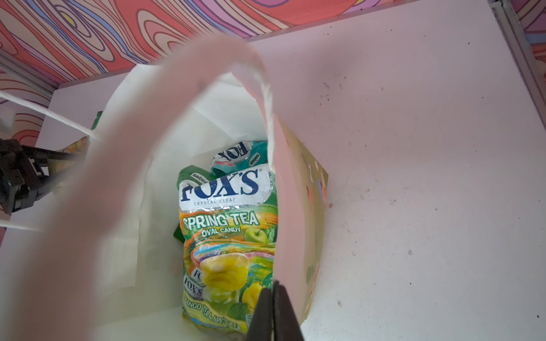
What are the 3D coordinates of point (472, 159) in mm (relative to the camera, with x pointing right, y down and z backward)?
(304, -15, -336)

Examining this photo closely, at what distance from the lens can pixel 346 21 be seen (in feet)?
1.562

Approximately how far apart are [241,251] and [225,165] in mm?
90

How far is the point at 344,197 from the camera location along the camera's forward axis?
1.188 feet

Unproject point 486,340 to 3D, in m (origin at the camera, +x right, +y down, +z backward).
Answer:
(0.266, 0.198, -0.270)

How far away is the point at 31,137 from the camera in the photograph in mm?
646

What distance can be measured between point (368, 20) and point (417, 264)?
0.447 meters

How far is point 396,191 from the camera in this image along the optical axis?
1.137ft

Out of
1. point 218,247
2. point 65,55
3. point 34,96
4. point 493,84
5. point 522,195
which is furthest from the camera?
point 34,96

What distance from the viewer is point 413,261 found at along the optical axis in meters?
0.313

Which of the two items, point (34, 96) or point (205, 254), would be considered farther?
point (34, 96)

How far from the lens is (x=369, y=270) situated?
12.65 inches

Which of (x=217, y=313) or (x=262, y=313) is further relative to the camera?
(x=217, y=313)

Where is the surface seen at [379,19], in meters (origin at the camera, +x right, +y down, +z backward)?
(0.221, -0.294, -0.458)

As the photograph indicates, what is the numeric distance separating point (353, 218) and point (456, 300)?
15.8 cm

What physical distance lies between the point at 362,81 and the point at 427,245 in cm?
28.8

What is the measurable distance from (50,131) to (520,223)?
103.6 centimetres

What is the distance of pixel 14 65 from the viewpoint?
0.608 m

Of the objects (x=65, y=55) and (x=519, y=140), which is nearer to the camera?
(x=519, y=140)

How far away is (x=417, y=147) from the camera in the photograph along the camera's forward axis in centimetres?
36.0

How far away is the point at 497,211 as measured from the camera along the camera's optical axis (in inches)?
12.15

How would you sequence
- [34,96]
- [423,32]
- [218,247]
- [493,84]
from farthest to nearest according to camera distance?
[34,96], [423,32], [493,84], [218,247]

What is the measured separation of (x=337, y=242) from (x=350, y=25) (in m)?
0.422
